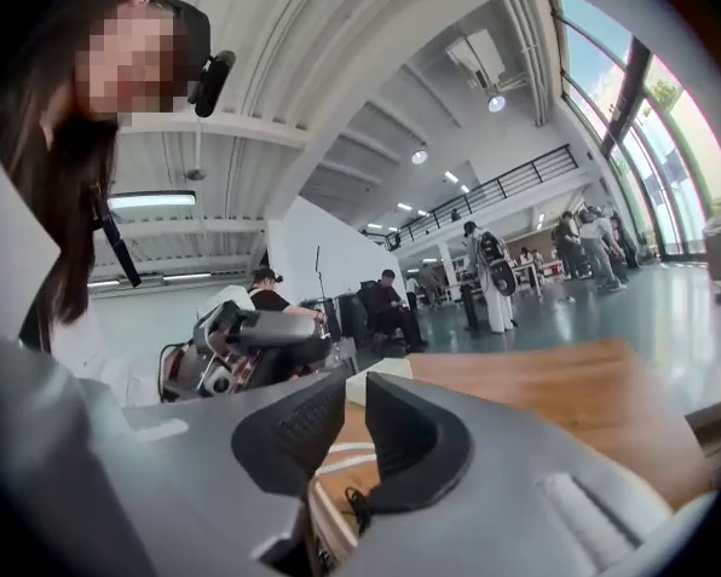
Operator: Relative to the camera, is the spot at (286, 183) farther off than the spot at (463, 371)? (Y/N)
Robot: Y
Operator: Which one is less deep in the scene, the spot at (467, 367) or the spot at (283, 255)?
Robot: the spot at (467, 367)
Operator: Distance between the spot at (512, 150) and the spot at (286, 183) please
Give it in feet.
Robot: ~22.3 ft
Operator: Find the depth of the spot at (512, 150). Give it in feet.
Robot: ~12.8 ft
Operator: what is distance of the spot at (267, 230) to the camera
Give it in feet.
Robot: ~8.6 ft
